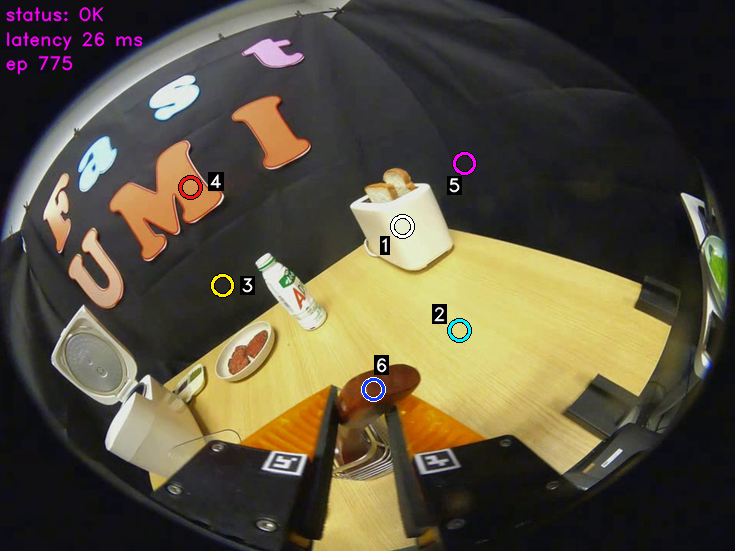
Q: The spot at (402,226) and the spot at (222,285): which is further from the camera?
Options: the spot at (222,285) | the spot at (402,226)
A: the spot at (222,285)
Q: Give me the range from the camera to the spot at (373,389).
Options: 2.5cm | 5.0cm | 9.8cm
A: 9.8cm
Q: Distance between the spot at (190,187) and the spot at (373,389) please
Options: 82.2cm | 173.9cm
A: 82.2cm
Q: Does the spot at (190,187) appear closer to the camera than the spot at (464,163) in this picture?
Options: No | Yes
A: Yes
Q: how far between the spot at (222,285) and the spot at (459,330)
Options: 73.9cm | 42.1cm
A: 73.9cm
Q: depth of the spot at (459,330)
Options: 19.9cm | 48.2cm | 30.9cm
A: 30.9cm
